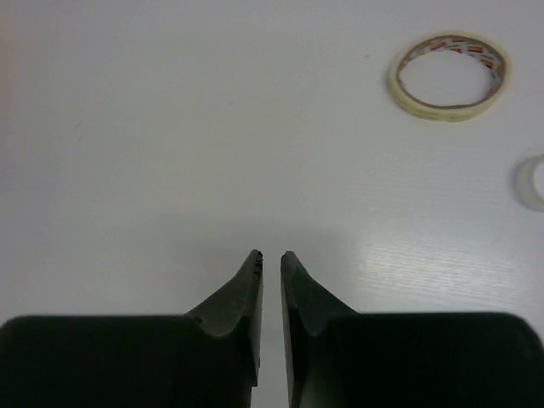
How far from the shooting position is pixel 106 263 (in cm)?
34.3

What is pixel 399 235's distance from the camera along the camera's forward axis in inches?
11.72

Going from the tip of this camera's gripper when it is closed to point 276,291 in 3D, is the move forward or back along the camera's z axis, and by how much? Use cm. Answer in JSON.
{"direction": "forward", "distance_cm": 16.0}

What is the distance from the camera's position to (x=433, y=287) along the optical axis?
0.285 m

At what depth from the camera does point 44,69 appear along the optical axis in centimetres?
40.1

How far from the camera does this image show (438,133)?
30.6 cm

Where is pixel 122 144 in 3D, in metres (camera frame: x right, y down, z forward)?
(-0.167, -0.068, 0.363)

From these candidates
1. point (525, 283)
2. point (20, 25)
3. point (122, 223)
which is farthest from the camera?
point (20, 25)

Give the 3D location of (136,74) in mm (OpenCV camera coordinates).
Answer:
(-158, -149, 375)

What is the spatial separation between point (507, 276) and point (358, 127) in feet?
0.597

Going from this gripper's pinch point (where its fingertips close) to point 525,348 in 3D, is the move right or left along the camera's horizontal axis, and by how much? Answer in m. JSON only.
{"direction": "right", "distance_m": 0.026}

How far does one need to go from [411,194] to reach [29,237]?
403mm

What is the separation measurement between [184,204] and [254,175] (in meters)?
0.078

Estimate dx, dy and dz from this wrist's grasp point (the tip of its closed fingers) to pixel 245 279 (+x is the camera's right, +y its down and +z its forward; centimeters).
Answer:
(-0.8, 0.0, -4.2)

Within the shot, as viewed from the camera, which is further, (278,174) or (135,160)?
(135,160)

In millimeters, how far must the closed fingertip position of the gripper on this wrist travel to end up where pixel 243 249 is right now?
175

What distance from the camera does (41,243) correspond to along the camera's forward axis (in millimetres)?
361

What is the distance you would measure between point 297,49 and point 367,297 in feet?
0.837

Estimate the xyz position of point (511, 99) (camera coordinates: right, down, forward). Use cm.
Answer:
(21.3, -9.7, 30.0)

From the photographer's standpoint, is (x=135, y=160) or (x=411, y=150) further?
(x=135, y=160)

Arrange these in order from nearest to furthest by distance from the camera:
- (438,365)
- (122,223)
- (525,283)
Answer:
1. (438,365)
2. (525,283)
3. (122,223)

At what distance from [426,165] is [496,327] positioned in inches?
11.71

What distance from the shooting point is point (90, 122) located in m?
0.376

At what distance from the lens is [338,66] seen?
33.4cm

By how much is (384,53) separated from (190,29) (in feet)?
0.700

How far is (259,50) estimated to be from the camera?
352 millimetres
